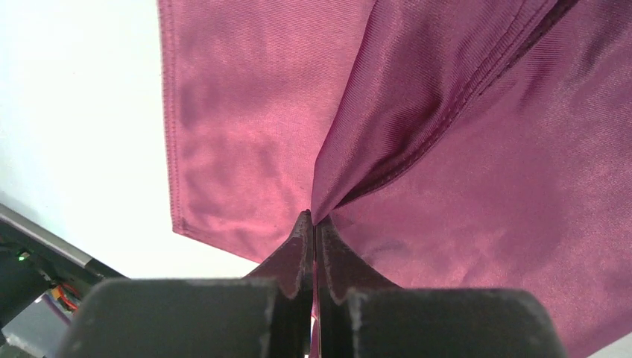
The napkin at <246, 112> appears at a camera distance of 0.17 metres.
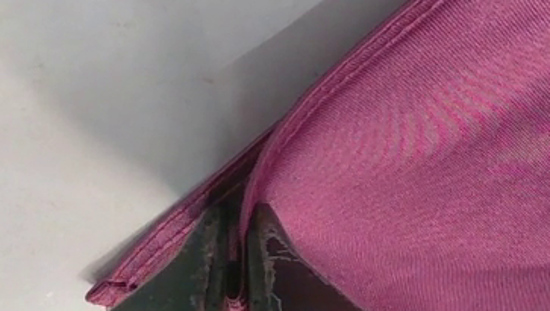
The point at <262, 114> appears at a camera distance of 0.13 metres.
